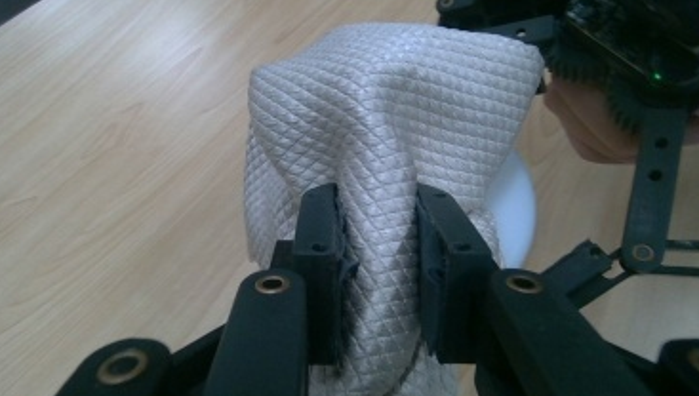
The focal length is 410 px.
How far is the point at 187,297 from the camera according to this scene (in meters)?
0.231

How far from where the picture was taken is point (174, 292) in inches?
9.18

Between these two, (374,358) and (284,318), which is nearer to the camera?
(284,318)

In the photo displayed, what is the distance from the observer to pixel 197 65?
32.9 cm

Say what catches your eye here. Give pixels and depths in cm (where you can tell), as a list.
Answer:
- white cup [513, 204]
- pale grey quilted cloth [385, 158]: 9.3 cm

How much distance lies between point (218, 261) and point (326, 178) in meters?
0.163

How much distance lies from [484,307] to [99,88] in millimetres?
346

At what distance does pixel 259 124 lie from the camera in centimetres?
11.3

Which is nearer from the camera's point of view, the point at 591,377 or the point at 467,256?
the point at 591,377

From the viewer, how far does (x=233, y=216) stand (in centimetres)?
25.8

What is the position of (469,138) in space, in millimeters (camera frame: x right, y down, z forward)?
(31, -15, 107)

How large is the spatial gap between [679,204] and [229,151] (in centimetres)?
29.2

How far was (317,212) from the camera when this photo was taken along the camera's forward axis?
0.089 m

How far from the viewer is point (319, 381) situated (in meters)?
0.085

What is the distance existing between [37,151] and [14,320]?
0.126 m

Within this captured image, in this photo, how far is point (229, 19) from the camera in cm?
35.8

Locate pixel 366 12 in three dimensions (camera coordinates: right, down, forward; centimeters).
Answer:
(1.5, -16.4, 36.3)

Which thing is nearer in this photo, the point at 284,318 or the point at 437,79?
the point at 284,318
